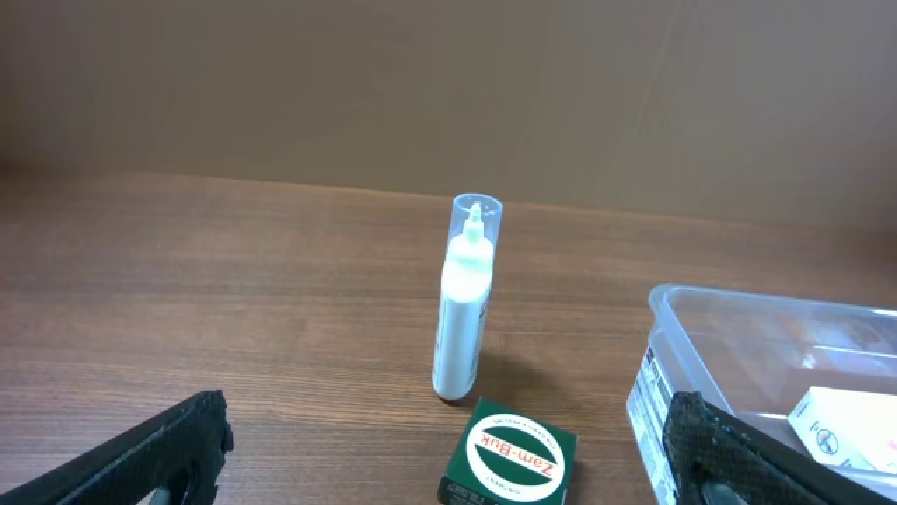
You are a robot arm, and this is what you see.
left-right and up-down from the tool axis to the small green Zam-Buk box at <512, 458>: right 4 cm; down 14 cm
lateral correction for the small spray bottle: right
the container at <746, 348> offset left or right of the fingertips: right 20 cm
the small spray bottle z-depth: 27 cm
gripper advance needed to reach the container at <746, 348>: 18 cm
